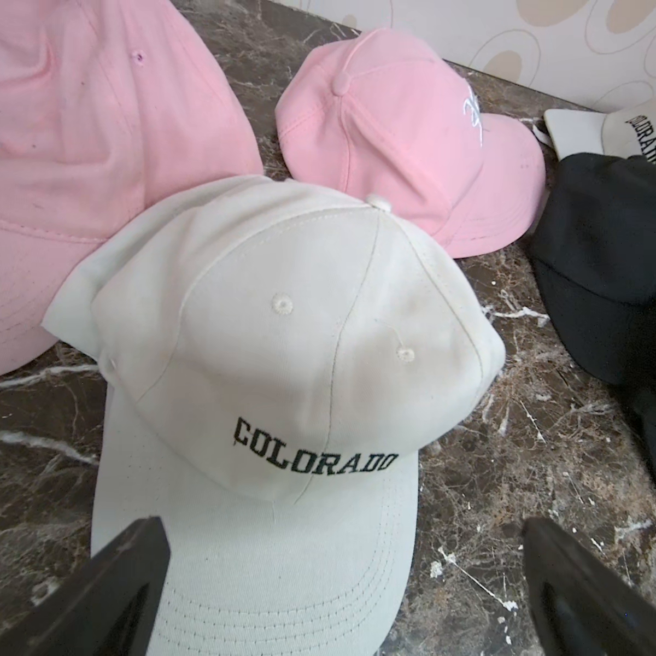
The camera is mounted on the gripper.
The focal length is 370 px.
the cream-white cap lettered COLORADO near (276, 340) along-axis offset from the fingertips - 7.3 cm.
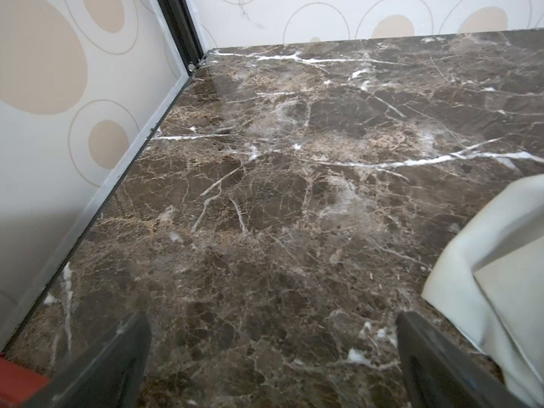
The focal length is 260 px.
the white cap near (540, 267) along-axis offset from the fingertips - 3.0 cm.
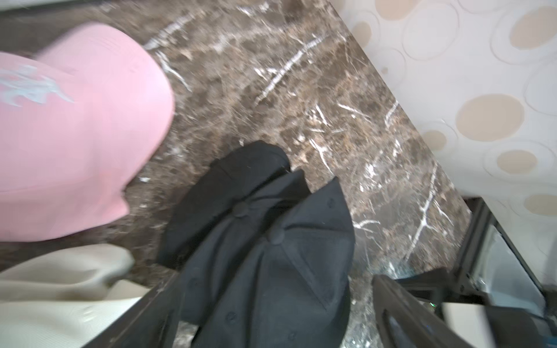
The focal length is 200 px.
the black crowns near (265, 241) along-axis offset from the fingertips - 6.6 cm.
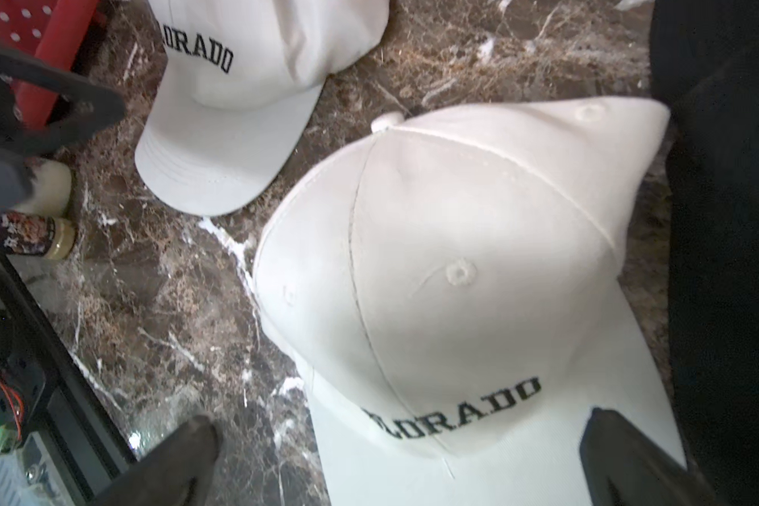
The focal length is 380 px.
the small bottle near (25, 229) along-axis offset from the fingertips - 23.0 cm.
